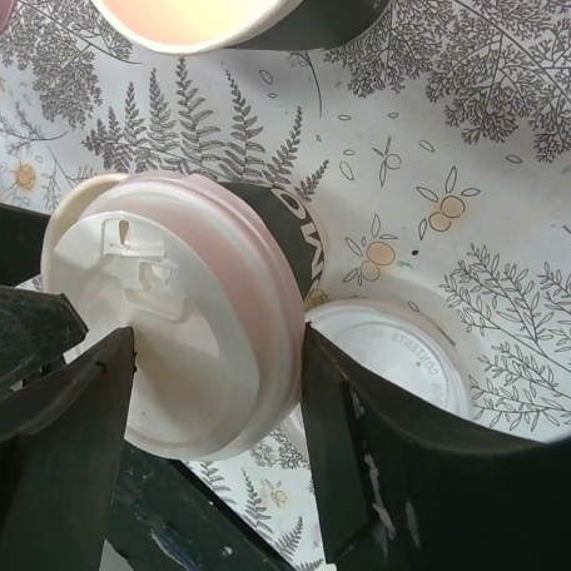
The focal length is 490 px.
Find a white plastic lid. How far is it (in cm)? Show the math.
Pixel: (390, 339)
Endpoints: (326, 304), (460, 378)
Apparent size = sqrt((460 - 326)^2 + (378 - 304)^2) = 153 px
Physical size ≈ 6.5 cm
Depth = focal length * physical size / apparent size = 490 * 6.5 / 153 = 20.8 cm
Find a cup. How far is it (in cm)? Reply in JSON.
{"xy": [182, 13], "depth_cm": 15.8}
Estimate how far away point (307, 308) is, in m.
0.25
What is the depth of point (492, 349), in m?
0.21
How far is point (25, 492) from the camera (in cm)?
6.7
